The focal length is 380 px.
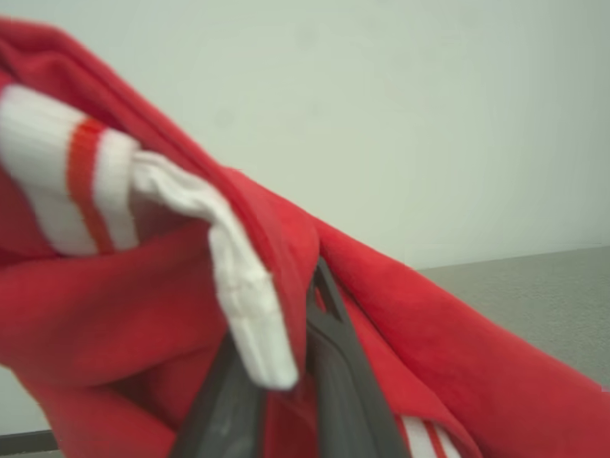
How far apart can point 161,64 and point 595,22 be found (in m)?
0.598

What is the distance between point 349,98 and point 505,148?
0.251 metres

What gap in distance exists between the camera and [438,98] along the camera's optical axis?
21.38 inches

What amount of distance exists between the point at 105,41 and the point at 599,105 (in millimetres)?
705

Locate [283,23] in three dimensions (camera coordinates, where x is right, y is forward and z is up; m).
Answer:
(-0.028, 0.497, 0.264)

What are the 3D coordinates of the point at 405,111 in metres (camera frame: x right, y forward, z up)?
(0.143, 0.547, 0.169)

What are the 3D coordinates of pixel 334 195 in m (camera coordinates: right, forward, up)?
(0.045, 0.583, 0.052)

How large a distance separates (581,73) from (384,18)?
0.305 metres

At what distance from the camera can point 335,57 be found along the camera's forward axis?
51.6 cm

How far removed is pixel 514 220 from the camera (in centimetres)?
61.7

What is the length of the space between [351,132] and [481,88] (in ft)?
0.639

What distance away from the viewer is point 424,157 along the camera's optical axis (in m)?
0.572

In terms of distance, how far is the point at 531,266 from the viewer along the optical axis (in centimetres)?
54.2

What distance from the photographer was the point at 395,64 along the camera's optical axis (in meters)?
0.524

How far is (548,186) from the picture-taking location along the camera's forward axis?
601 mm

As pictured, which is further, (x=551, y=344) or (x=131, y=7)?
(x=131, y=7)

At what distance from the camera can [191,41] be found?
0.496 metres

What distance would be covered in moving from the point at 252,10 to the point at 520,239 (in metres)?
0.540

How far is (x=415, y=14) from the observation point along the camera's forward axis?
505 mm

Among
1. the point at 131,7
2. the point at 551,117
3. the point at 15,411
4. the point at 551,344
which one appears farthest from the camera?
the point at 15,411

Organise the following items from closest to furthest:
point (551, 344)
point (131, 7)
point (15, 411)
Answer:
point (551, 344) → point (131, 7) → point (15, 411)

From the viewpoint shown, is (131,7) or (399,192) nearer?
(131,7)
